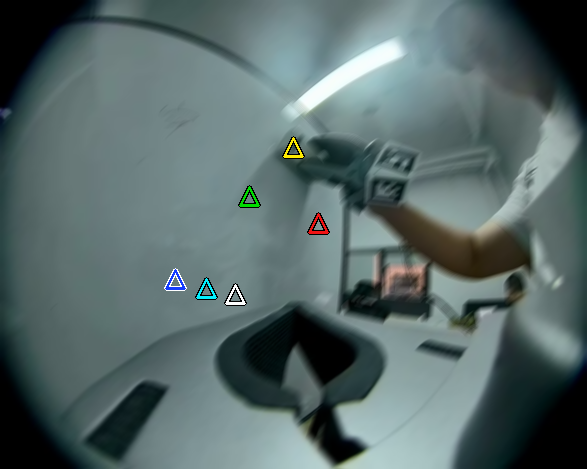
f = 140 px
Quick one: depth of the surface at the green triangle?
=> 19.2 centimetres
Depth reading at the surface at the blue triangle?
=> 11.7 centimetres
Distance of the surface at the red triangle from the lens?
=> 30.2 centimetres
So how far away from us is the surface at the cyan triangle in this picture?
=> 14.0 centimetres
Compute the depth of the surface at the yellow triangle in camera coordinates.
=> 22.4 centimetres
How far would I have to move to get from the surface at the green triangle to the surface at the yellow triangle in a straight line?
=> 12.5 centimetres
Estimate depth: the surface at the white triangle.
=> 16.2 centimetres
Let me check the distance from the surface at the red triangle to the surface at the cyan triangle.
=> 24.1 centimetres
